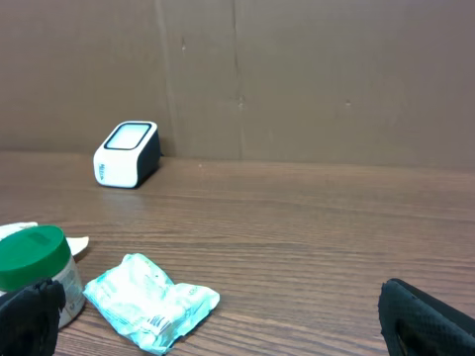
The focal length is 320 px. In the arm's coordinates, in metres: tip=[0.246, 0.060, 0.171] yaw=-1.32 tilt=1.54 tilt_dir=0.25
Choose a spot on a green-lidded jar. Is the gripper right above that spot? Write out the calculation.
Green-lidded jar: at (30, 257)
Spot straight below the gripper: below the picture
Gap right in the picture ~ -0.179 m
Gap up in the picture ~ 0.147 m
Picture right, in the arm's axes = (cos(yaw), sin(yaw)) = (cos(-1.32), sin(-1.32)) = (0.248, -0.969)
Picture up, in the arm's axes = (-sin(yaw), cos(yaw)) = (0.969, 0.248)
Move = gap right * picture right + gap up * picture up = -0.179 * (0.248, -0.969) + 0.147 * (0.969, 0.248) = (0.098, 0.210) m
Target = tip + move = (0.246, 0.060) + (0.098, 0.210) = (0.344, 0.270) m
Length of the move = sqrt(0.098**2 + 0.210**2) = 0.232 m
Lined up (within 0.02 m)? 0.232 >= 0.02, so no
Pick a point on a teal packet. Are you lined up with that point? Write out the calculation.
Teal packet: at (153, 310)
Spot straight below the gripper: below the picture
Gap right in the picture ~ -0.078 m
Gap up in the picture ~ 0.138 m
Picture right, in the arm's axes = (cos(yaw), sin(yaw)) = (cos(-1.32), sin(-1.32)) = (0.248, -0.969)
Picture up, in the arm's axes = (-sin(yaw), cos(yaw)) = (0.969, 0.248)
Move = gap right * picture right + gap up * picture up = -0.078 * (0.248, -0.969) + 0.138 * (0.969, 0.248) = (0.114, 0.110) m
Target = tip + move = (0.246, 0.060) + (0.114, 0.110) = (0.360, 0.170) m
Length of the move = sqrt(0.114**2 + 0.110**2) = 0.158 m
Lined up (within 0.02 m)? 0.158 >= 0.02, so no
